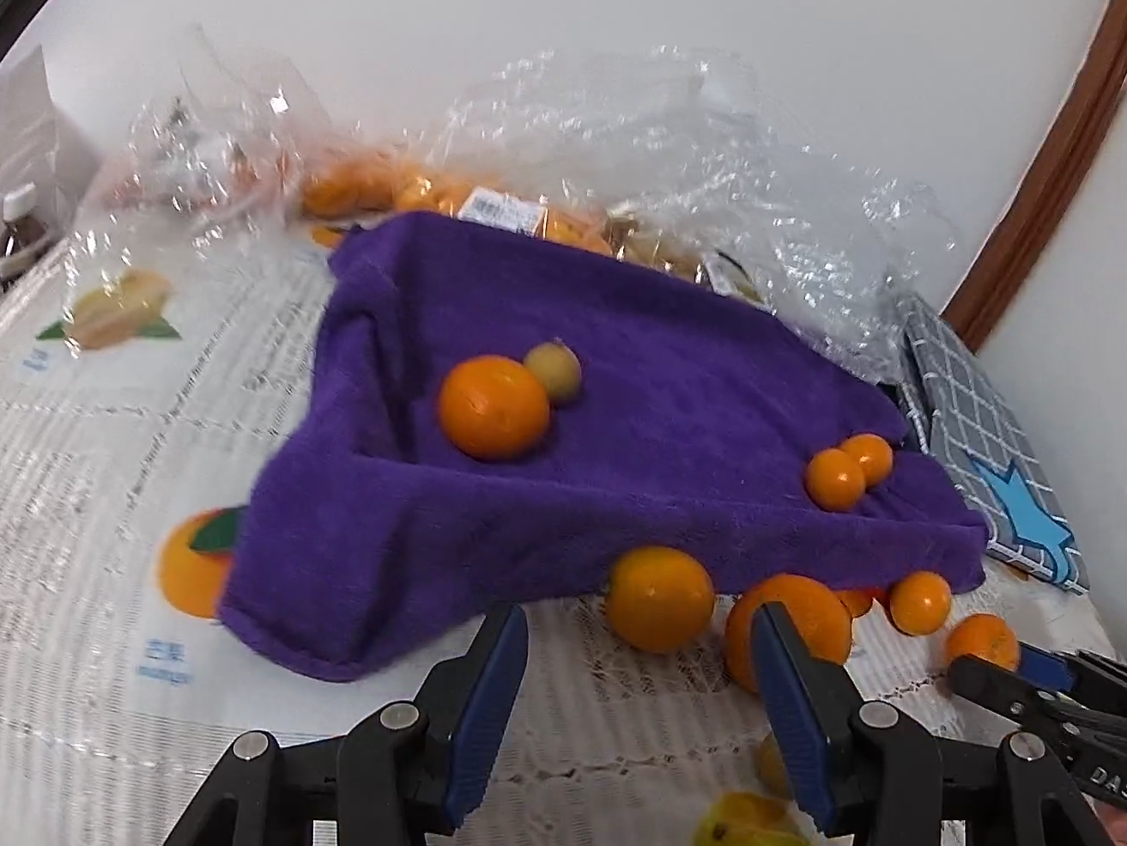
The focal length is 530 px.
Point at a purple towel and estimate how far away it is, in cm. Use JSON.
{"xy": [374, 535], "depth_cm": 11.9}
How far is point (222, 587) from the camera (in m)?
0.110
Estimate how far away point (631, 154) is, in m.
0.374
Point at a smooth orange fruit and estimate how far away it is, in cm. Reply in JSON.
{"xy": [660, 597], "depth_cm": 15.2}
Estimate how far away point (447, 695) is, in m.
0.080
